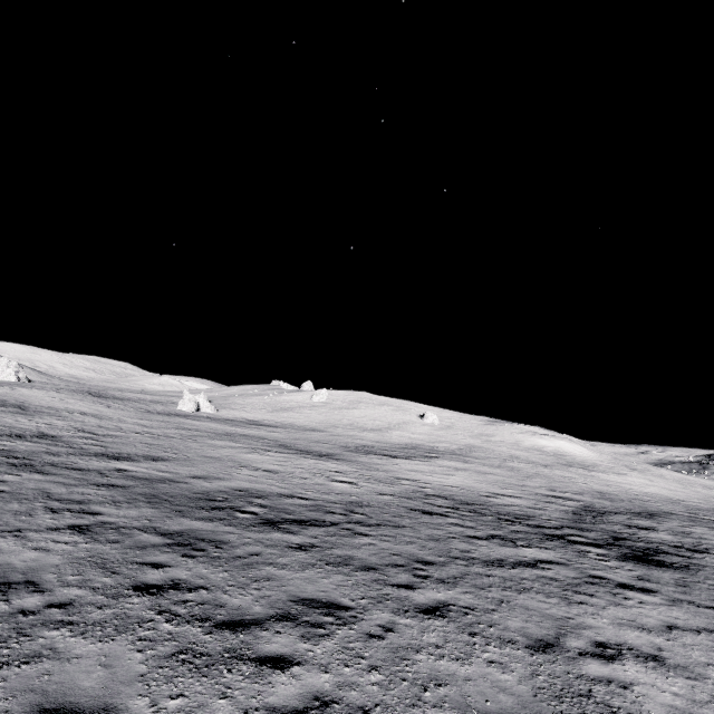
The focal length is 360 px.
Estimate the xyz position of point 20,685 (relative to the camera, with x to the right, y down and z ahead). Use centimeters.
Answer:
(-420, 410, 445)

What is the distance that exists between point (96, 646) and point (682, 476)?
303 feet

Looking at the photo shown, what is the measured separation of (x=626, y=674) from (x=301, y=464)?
2050 cm

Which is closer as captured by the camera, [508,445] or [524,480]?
[524,480]

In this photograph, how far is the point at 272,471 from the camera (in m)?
21.2

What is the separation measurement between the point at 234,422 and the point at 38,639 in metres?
46.7

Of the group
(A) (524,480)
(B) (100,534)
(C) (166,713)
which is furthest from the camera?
(A) (524,480)

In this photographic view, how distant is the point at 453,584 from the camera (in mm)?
9234

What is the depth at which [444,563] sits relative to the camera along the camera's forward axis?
10531 millimetres

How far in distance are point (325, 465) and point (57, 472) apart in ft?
50.5

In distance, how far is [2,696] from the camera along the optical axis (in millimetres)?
4266

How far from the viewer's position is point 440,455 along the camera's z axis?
1695 inches

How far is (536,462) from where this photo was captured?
162 feet

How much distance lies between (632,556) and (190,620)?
16.4 metres

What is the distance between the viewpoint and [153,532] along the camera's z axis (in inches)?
384

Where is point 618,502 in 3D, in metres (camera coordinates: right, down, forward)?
(21.53, 11.98, 29.38)

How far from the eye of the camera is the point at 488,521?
16547 mm

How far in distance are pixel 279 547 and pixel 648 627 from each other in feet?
30.3

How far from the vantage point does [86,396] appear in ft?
162

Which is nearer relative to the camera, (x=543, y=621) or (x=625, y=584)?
(x=543, y=621)

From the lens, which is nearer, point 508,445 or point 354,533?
point 354,533

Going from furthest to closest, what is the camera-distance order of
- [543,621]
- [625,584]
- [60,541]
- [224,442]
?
1. [224,442]
2. [625,584]
3. [60,541]
4. [543,621]

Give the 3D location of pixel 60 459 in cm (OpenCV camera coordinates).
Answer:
(-1388, 478, 1673)
